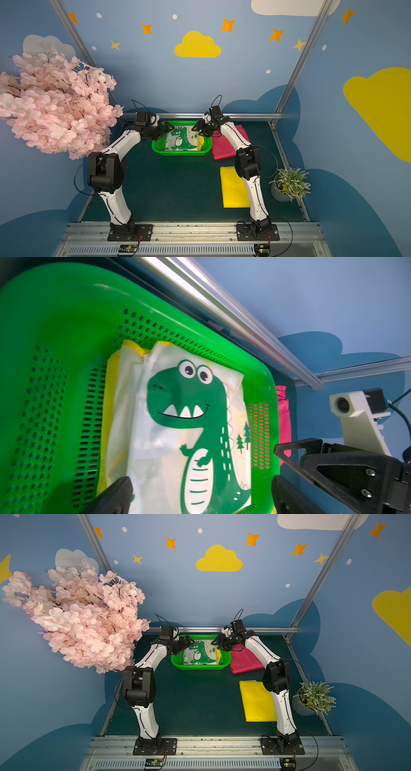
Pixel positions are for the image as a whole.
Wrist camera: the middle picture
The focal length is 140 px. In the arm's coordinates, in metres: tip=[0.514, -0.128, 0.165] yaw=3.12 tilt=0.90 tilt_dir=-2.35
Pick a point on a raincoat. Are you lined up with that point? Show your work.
Raincoat: at (178, 423)
Going straight down, the gripper lands at: (154, 448)
Offset right in the image: about 0.026 m
Offset up in the image: about 0.024 m
Image right, in the arm's axes = (cos(yaw), sin(yaw)) = (cos(3.12), sin(3.12)) = (-1.000, 0.022)
Image up, in the arm's axes = (-sin(yaw), cos(yaw)) = (-0.022, -1.000)
Move = offset right * image right + offset up * image up = 0.026 * (-1.000, 0.022) + 0.024 * (-0.022, -1.000) = (-0.027, -0.023) m
Target = tip + move = (0.514, -0.128) + (-0.027, -0.023) = (0.487, -0.151) m
Distance to move = sqrt((-0.027)^2 + (-0.023)^2) = 0.035 m
Lined up (within 0.02 m)? 0.035 >= 0.02, so no
